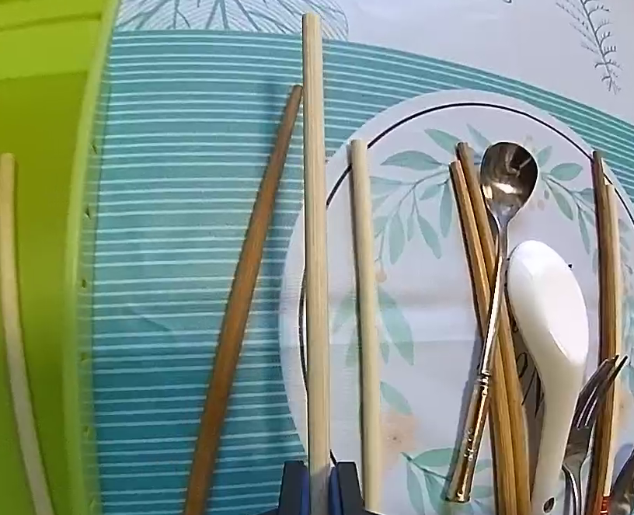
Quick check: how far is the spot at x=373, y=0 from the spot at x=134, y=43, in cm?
about 10.2 cm
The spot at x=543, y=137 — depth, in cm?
about 20.3 cm
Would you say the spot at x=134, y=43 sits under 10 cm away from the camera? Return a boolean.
false
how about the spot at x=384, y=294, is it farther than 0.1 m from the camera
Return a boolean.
true
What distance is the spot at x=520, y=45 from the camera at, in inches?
about 8.4 in
